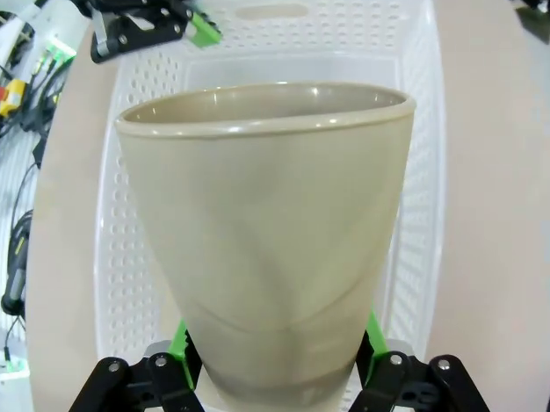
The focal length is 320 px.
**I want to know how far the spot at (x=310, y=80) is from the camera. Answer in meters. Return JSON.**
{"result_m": 0.27}

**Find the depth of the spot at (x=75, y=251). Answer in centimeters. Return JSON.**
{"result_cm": 30}

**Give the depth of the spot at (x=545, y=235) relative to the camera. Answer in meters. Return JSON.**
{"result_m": 0.20}

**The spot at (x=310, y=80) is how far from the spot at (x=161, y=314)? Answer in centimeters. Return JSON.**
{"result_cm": 25}

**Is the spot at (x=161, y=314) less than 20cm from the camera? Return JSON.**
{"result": false}

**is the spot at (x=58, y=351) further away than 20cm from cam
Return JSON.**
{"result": true}

